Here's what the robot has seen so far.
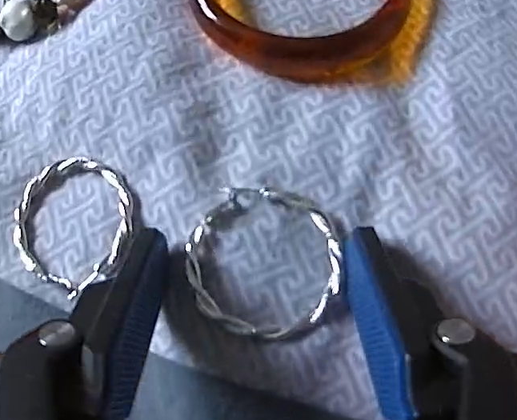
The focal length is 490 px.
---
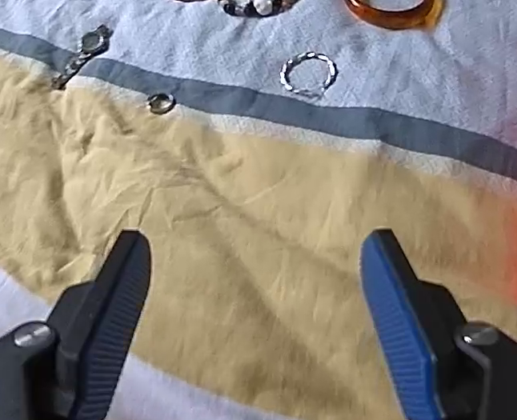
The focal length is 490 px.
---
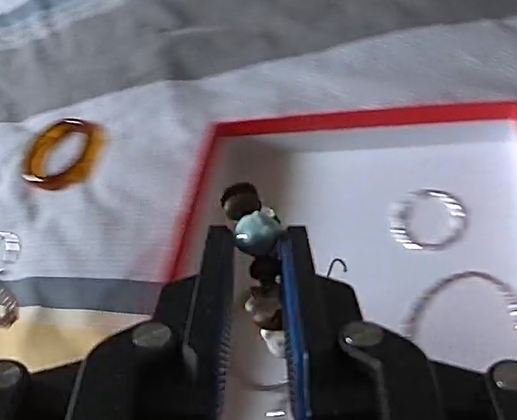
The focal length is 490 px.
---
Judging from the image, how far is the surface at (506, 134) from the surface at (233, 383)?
Somewhere around 223 mm.
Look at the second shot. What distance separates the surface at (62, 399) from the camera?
Looks like 73 mm.
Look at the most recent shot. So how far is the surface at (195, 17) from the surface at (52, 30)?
That's roughly 216 mm.
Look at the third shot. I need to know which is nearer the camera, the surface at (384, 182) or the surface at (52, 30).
The nearer one is the surface at (384, 182).
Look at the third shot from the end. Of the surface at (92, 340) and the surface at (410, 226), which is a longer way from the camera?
The surface at (410, 226) is further.
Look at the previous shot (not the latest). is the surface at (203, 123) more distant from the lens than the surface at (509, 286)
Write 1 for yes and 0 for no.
1
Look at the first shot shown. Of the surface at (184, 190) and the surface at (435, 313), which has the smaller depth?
The surface at (435, 313) is nearer the lens.
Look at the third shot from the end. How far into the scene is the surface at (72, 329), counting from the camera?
It's about 79 mm away.
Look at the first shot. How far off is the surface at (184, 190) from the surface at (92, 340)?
Estimated: 61 mm.
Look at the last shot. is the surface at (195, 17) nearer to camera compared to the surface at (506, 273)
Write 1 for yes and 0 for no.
0
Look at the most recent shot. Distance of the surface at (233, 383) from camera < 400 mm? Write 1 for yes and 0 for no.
1
